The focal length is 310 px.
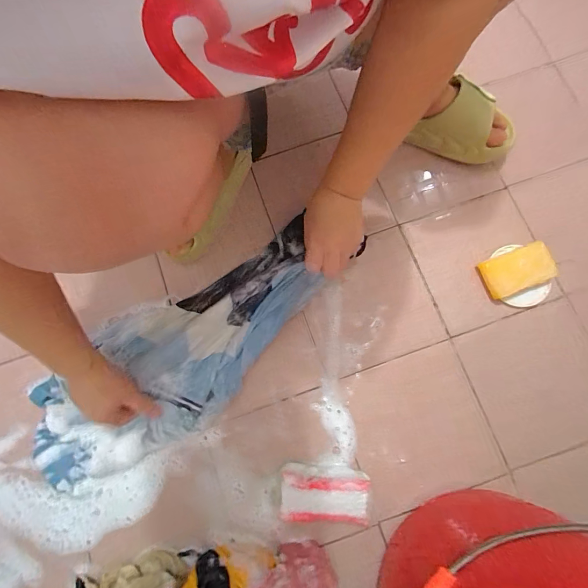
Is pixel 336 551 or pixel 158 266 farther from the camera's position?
pixel 158 266

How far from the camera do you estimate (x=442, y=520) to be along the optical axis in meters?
0.425

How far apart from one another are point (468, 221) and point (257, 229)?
36.0 centimetres

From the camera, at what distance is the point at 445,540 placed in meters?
0.408

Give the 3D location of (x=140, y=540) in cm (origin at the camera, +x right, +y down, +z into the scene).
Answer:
(-21.8, 34.9, 43.9)

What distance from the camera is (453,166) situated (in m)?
0.539

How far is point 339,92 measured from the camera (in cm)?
57.5

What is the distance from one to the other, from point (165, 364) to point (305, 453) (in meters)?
0.249

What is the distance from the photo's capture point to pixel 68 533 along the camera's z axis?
440mm

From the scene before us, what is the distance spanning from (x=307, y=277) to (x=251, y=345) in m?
0.135

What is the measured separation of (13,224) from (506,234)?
61.4 centimetres

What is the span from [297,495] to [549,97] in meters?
0.802

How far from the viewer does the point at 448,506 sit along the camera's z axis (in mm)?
434

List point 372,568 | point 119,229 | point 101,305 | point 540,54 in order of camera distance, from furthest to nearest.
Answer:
1. point 540,54
2. point 101,305
3. point 372,568
4. point 119,229

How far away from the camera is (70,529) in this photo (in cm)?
44.1

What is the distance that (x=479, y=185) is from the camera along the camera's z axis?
534 mm

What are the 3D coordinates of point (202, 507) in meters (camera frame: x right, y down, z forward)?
(-0.133, 0.310, 0.450)

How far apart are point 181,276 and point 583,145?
0.745m

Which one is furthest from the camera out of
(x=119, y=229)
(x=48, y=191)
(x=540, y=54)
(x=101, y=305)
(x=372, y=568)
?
(x=540, y=54)

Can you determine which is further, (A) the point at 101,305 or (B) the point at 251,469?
(A) the point at 101,305

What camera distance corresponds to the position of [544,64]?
1.886 ft

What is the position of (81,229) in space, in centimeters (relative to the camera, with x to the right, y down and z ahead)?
(-12.4, -3.8, 18.1)

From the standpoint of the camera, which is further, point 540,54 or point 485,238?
point 540,54
